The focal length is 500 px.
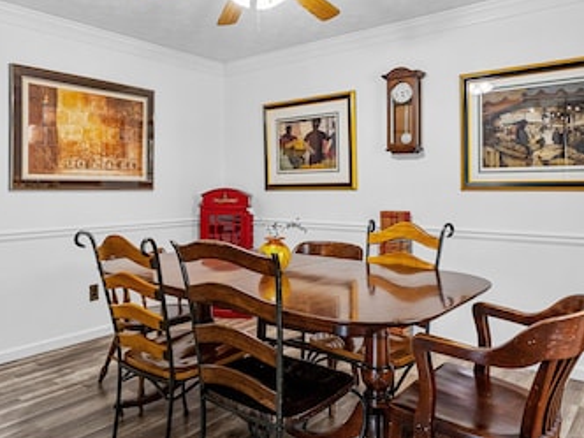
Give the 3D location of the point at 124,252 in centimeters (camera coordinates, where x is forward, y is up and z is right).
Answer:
(215, -14, -75)

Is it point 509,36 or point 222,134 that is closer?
point 509,36

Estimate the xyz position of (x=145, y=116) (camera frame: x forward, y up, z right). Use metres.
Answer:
(4.20, 0.89, -1.28)

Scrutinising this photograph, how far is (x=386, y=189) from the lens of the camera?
4.07m

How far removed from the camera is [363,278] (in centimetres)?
231

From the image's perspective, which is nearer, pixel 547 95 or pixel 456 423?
pixel 456 423

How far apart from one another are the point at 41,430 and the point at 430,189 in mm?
2969

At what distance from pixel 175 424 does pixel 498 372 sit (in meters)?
2.08

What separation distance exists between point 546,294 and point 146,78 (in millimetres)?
3454

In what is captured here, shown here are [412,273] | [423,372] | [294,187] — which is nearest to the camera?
[423,372]

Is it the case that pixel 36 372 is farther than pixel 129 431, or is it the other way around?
pixel 36 372

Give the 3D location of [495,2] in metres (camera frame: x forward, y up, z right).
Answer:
(3.45, 1.47, 1.35)

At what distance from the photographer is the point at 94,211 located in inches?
153

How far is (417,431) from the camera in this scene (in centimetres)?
167

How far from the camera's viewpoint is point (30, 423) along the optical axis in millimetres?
2537

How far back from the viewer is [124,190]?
410cm

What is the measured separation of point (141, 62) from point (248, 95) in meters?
1.11

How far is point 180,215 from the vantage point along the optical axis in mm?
4651

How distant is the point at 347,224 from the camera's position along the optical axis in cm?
432

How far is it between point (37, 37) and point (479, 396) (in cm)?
350

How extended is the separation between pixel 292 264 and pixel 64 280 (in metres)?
2.03

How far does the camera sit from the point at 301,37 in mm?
4170

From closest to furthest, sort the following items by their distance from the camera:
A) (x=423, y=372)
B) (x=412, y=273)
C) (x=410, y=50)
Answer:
(x=423, y=372), (x=412, y=273), (x=410, y=50)
